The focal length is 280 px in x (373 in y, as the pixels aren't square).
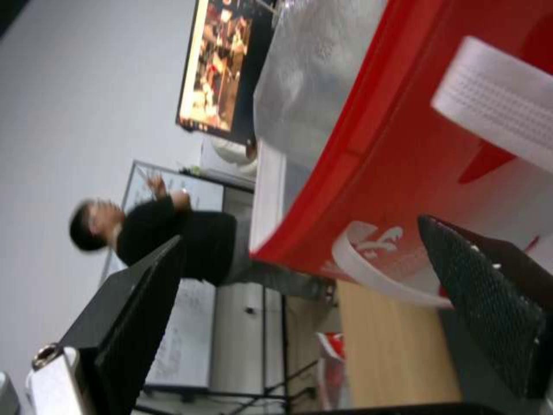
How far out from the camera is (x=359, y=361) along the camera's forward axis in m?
0.478

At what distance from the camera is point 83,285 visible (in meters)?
2.118

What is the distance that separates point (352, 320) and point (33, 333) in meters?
2.366

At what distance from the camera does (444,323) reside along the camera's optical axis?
0.351 m

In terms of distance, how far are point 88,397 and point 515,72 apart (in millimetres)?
163

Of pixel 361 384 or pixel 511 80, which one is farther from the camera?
pixel 361 384

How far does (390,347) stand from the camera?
16.67 inches

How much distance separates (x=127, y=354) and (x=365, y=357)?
0.457 m

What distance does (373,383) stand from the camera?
0.442 metres

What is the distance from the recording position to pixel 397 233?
236 millimetres

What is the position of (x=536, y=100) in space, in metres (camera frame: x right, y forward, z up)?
(0.102, 0.109, 0.033)

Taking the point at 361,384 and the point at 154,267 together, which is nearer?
the point at 154,267

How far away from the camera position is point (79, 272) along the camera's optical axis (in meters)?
2.138

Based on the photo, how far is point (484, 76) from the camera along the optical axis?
0.365ft

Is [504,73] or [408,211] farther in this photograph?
[408,211]

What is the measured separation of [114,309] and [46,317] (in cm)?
253.6

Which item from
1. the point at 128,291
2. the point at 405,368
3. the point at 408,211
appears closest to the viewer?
the point at 128,291

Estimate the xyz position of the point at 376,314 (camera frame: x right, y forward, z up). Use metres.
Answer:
(0.166, 0.461, -0.126)

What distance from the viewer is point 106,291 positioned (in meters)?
0.090

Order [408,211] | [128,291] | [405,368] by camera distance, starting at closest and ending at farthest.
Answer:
1. [128,291]
2. [408,211]
3. [405,368]

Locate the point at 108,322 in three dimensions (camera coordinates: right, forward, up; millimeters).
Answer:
(-47, 79, -23)

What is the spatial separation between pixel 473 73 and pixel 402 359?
1.192 feet
